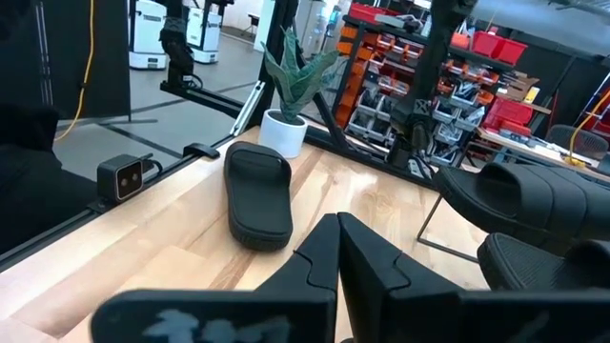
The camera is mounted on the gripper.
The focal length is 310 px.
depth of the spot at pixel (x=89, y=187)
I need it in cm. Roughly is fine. That's 46 centimetres.
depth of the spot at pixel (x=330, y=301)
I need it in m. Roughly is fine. I'd estimate 0.03 metres.
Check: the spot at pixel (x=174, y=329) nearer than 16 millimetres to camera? No
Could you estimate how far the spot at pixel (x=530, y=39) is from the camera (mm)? Around 3189 millimetres.
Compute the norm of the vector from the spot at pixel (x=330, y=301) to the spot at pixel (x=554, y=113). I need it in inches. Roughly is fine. Straight line: 165 inches.
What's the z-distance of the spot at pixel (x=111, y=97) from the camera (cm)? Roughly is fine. Depth: 212 centimetres.
